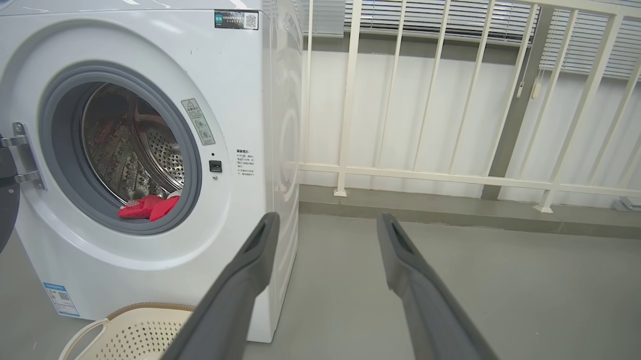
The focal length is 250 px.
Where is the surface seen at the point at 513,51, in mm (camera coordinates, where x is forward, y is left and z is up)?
(1162, -949, 734)

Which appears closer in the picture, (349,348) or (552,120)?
(349,348)

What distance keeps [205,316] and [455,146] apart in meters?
1.533

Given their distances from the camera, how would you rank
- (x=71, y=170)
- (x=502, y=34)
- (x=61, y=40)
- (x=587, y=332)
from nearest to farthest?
(x=61, y=40) → (x=71, y=170) → (x=587, y=332) → (x=502, y=34)

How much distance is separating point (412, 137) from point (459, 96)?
319 mm

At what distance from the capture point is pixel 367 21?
4.042 ft

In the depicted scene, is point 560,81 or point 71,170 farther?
point 560,81

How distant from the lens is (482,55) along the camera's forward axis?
1.143 metres

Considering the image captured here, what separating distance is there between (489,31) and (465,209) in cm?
88.3

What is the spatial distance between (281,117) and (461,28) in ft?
3.936

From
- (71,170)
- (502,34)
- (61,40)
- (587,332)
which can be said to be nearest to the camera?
(61,40)

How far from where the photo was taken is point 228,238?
19.94 inches

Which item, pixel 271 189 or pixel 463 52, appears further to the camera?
pixel 463 52

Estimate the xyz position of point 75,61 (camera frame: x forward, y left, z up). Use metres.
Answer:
(0.414, 0.438, 0.249)

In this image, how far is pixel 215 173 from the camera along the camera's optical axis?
0.477 m

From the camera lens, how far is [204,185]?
487 mm

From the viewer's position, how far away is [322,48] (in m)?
1.284

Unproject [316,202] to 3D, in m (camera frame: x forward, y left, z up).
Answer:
(1.395, 0.021, -0.011)

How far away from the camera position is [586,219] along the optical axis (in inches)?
48.23

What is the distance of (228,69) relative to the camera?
1.277 feet

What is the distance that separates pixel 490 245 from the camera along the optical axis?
1146 millimetres

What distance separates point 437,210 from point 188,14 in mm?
1345

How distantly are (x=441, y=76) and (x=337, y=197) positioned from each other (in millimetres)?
868
